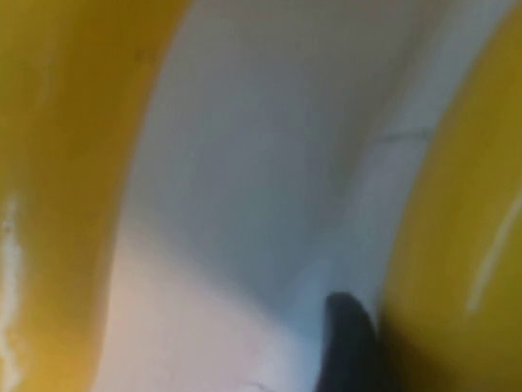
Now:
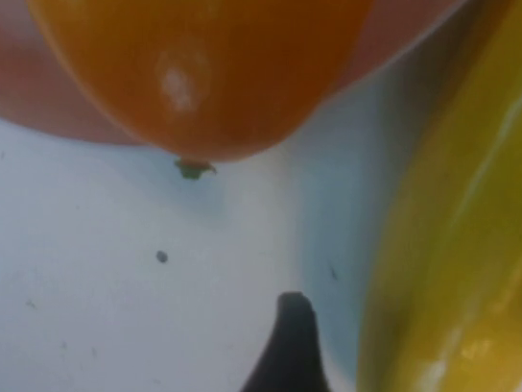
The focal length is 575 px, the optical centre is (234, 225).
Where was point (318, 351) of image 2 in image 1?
on the gripper
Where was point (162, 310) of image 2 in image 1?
out of view
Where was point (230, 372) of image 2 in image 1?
out of view
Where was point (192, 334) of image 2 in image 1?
out of view
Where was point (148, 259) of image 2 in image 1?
out of view
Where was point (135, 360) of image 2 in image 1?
out of view
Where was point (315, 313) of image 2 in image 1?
on the gripper
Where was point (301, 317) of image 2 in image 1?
on the gripper
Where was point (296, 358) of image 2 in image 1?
on the gripper
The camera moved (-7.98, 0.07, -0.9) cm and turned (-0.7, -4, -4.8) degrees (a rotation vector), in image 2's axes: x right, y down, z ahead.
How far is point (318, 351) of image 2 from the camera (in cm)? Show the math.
Match in image 1: it moves with the camera, so can't triangulate
Estimated depth ≈ 9.1 cm
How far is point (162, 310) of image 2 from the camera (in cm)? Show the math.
Match in image 1: out of view, so can't triangulate
Estimated depth ≈ 16.3 cm
